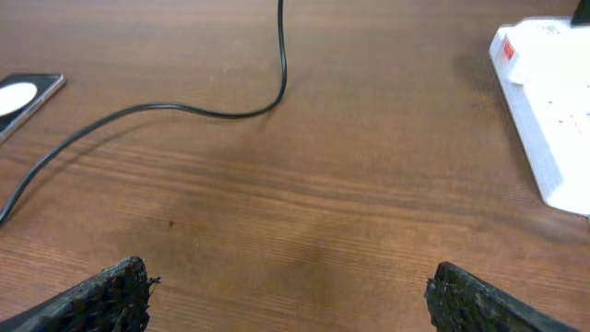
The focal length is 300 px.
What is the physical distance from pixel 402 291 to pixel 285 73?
22.4cm

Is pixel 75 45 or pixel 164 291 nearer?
pixel 164 291

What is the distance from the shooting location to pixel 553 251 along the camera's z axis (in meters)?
0.175

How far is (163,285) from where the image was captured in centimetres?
17.8

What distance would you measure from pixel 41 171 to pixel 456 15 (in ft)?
1.579

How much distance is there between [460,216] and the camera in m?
0.194

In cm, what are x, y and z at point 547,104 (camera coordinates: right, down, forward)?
(19.0, -4.5, 22.1)

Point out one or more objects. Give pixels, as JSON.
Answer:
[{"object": "cable", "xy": [184, 109]}]

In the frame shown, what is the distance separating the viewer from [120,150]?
25.7 centimetres

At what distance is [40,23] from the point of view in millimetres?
454

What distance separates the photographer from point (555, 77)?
0.754ft

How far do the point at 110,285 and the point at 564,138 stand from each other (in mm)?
263

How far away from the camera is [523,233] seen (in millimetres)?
183

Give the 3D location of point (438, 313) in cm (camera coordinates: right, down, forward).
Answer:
(4.5, 4.6, 9.1)

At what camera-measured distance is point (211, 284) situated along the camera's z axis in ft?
0.580

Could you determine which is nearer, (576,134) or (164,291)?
(164,291)

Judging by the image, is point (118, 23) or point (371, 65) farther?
point (118, 23)

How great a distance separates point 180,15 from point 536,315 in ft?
1.640
